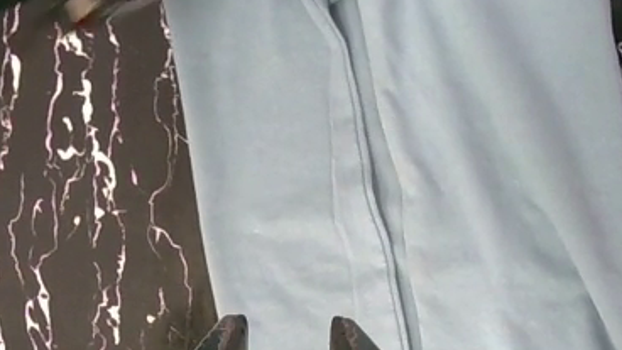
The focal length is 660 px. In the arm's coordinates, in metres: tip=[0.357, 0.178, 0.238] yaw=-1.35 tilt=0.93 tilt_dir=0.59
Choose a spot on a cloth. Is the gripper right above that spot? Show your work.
Cloth: pixel (413, 149)
Going straight down, the gripper lands at: (475, 270)
Offset right in the image ~ -0.031 m
Offset up in the image ~ 0.064 m
Image right, in the arm's axes = (cos(yaw), sin(yaw)) = (cos(-1.35), sin(-1.35)) = (0.219, -0.976)
Image up, in the arm's axes = (-sin(yaw), cos(yaw)) = (0.976, 0.219)
Move = offset right * image right + offset up * image up = -0.031 * (0.219, -0.976) + 0.064 * (0.976, 0.219) = (0.056, 0.044) m
New position = tip + move = (0.357, 0.178) + (0.056, 0.044) = (0.413, 0.222) m
Length of the move = sqrt(0.056**2 + 0.044**2) = 0.071 m
Lined up (within 0.02 m)? 0.071 >= 0.02, so no
